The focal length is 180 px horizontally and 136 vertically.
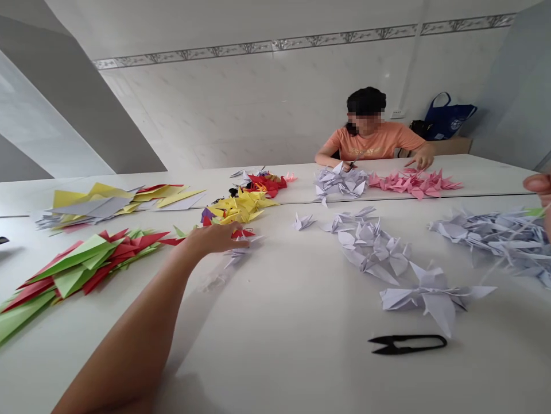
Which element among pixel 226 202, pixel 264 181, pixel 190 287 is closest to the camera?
pixel 190 287

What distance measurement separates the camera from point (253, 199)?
2.196 ft

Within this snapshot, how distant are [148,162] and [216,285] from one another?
194.3 centimetres

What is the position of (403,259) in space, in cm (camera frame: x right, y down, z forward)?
(26.5, 14.3, 34.2)

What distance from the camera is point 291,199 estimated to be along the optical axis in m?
0.695

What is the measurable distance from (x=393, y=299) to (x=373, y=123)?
1.074 metres

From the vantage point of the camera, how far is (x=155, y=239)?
55.0 cm

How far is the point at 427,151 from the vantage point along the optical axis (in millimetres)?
781

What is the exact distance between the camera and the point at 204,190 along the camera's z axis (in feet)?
2.957

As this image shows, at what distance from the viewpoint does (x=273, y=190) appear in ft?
2.484

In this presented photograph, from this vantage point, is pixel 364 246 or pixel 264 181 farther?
pixel 264 181

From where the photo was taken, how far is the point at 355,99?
2.968 ft

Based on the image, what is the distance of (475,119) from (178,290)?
2417 millimetres

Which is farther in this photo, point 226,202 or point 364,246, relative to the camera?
point 226,202

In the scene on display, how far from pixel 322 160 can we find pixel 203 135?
162.2cm

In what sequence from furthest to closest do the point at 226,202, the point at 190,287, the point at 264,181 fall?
the point at 264,181 > the point at 226,202 > the point at 190,287

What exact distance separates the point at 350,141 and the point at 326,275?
3.689ft

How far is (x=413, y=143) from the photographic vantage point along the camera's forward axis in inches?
37.79

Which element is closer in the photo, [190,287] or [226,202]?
[190,287]

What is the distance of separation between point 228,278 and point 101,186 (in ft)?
3.111

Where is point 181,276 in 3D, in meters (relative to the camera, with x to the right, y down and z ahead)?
(-0.130, 0.131, 0.277)

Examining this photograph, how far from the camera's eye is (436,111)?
145.8 cm

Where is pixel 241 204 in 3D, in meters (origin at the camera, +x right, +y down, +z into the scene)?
(-0.114, -0.014, 0.654)
